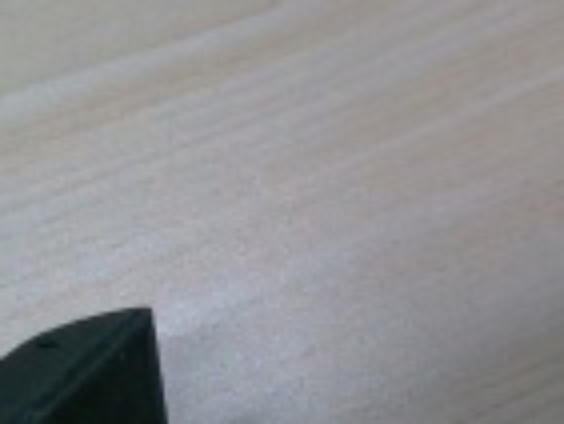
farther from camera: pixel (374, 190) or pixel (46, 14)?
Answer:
Pixel (46, 14) is farther.
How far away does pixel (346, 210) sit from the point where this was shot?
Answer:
0.120 m from the camera.
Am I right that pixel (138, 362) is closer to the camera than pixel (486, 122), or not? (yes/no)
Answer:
Yes
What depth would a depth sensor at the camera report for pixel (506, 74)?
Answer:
0.127 m.
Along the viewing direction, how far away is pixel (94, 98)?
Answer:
Around 0.139 m.
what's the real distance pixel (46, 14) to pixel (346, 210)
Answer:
Around 0.061 m.
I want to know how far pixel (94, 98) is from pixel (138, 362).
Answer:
About 0.062 m.
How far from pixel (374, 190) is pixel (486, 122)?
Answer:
Roughly 0.019 m in a straight line.
